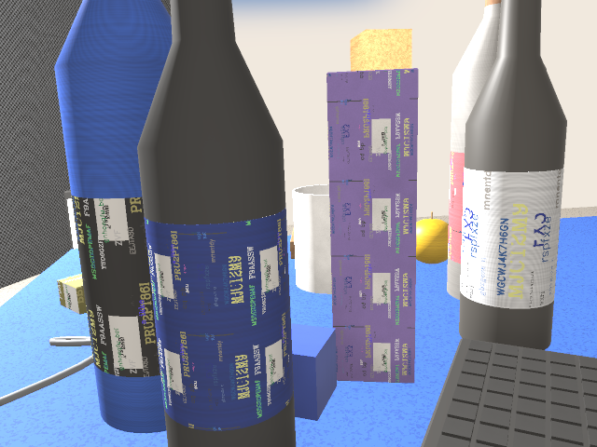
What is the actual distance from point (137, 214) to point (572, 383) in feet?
0.99

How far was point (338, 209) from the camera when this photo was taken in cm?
35.8

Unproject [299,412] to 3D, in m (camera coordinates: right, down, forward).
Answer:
(0.001, 0.126, 0.341)

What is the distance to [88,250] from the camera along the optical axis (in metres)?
0.32

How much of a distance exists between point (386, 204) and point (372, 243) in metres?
0.03

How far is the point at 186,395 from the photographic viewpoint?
0.27 meters

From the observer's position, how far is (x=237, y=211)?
0.801ft

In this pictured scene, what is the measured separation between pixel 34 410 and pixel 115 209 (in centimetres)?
17.4

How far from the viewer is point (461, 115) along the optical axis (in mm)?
505

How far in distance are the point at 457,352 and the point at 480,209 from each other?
114mm

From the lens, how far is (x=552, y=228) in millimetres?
401

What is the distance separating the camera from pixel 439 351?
16.85 inches

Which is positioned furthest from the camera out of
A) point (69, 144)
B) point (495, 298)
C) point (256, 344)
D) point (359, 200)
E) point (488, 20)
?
point (488, 20)

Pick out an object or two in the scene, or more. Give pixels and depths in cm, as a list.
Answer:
- box (373, 222): 35.7 cm

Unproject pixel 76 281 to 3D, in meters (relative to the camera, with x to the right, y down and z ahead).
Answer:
(-0.240, 0.063, 0.552)

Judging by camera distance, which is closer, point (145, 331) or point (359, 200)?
point (145, 331)

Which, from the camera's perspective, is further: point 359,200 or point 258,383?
point 359,200

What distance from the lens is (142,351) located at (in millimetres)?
320
